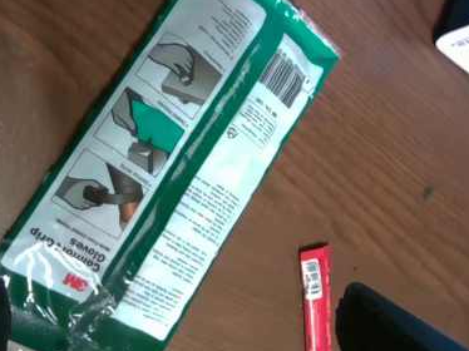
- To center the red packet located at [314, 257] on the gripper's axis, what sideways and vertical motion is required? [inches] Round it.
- The gripper should go 5in right and 6in down.
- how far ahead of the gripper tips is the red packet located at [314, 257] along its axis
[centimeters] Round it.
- I'd say 20cm.
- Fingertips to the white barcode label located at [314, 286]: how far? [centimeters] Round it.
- My estimate: 28cm.
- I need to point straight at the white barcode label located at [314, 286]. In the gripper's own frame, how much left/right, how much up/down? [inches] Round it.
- Move the gripper 5in right and 7in down.
